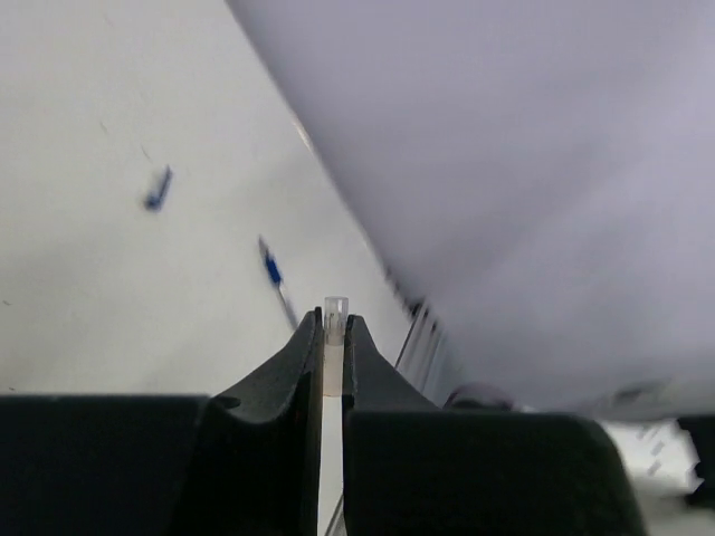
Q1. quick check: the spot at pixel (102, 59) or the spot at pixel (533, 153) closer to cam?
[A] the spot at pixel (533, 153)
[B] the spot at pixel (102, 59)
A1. [B]

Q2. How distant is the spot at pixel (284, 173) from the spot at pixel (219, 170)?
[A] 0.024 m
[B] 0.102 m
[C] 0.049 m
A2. [B]

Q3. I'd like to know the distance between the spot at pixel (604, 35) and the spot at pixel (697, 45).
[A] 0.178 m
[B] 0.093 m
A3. [B]

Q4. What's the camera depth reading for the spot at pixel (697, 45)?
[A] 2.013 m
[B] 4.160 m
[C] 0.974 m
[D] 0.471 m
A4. [D]

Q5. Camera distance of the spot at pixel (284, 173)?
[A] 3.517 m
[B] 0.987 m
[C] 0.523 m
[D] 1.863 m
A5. [C]

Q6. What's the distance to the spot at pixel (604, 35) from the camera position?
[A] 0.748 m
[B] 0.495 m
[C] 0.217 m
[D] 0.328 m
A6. [B]

